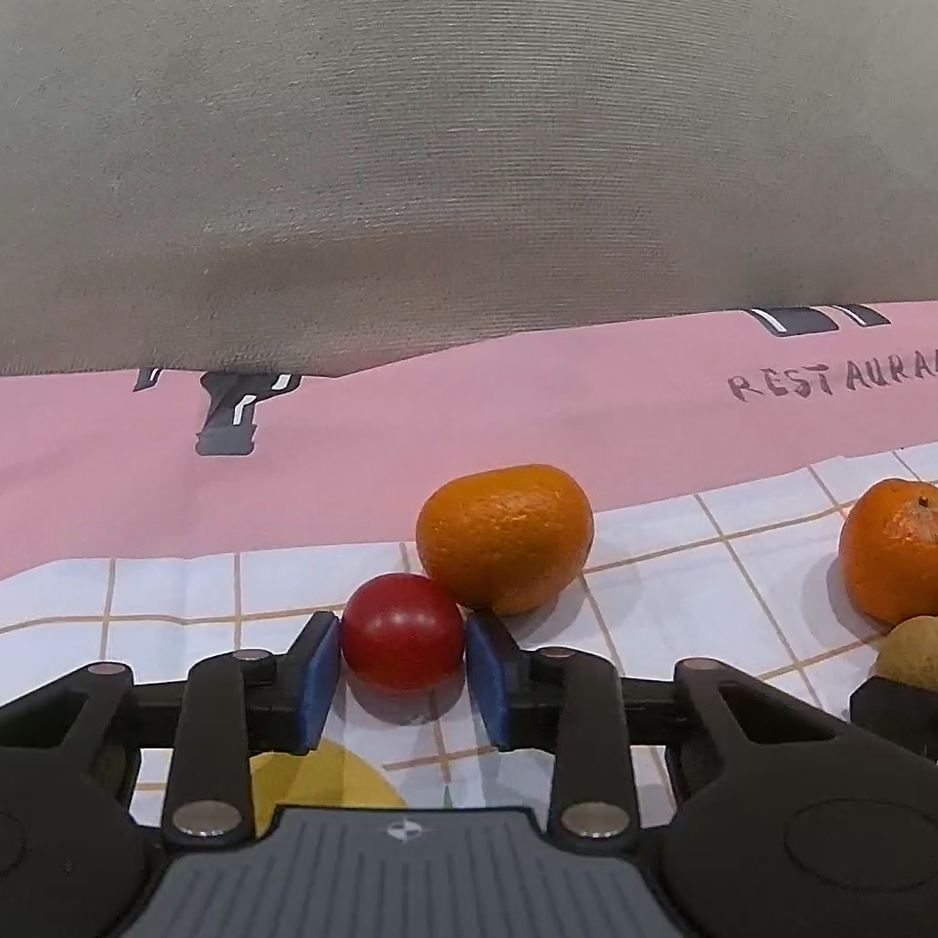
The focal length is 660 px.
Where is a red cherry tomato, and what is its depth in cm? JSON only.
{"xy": [402, 631], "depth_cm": 14.4}
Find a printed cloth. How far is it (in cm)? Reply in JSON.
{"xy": [1, 516], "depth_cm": 21.2}
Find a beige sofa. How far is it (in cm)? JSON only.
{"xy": [363, 142], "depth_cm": 25.9}
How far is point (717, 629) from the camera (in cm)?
16.2
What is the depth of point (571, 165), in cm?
26.8
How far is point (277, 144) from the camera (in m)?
0.257
